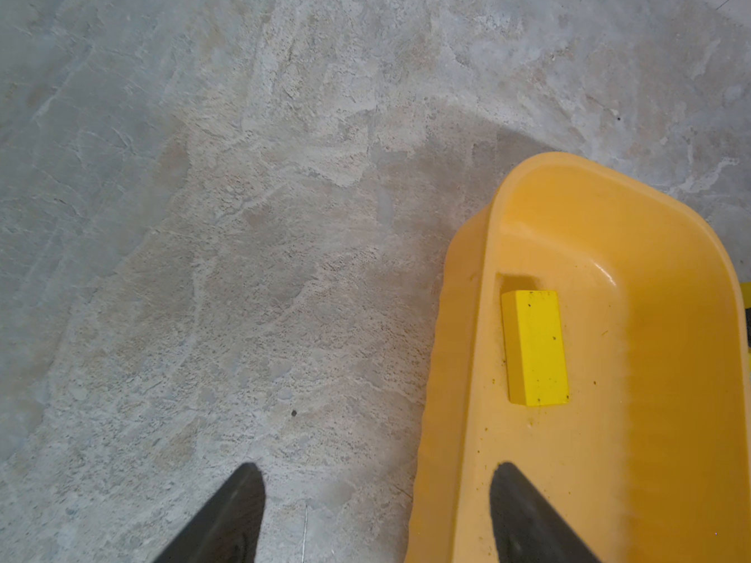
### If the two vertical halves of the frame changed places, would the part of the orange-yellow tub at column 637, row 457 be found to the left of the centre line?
Yes

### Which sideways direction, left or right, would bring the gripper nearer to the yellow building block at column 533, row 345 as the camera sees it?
Right

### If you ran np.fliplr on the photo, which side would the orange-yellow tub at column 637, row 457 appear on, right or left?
Left

